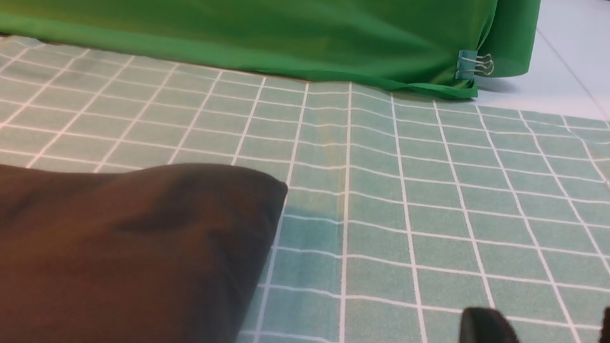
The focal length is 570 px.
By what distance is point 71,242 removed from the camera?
32.4 centimetres

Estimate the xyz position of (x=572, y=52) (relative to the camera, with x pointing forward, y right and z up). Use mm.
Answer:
(877, 414, 185)

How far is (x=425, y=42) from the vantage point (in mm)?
654

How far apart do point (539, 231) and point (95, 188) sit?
1.082 ft

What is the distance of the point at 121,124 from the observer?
0.527 metres

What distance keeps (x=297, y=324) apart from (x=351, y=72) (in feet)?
1.268

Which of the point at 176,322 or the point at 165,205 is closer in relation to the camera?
the point at 176,322

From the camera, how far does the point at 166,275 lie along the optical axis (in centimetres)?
30.9

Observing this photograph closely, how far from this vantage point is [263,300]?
350 millimetres

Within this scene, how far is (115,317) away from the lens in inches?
10.98

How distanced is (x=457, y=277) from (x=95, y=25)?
50.8cm

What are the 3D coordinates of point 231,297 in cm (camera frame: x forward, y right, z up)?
(32.2, -4.1, -7.1)

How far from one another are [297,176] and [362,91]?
20.6 cm

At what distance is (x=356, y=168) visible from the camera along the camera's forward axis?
0.502 metres

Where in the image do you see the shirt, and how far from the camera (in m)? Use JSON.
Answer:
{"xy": [75, 257], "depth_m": 0.313}

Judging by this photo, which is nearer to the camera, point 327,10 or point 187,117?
point 187,117

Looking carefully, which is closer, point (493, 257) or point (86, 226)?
point (86, 226)

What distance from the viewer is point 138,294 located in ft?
0.963
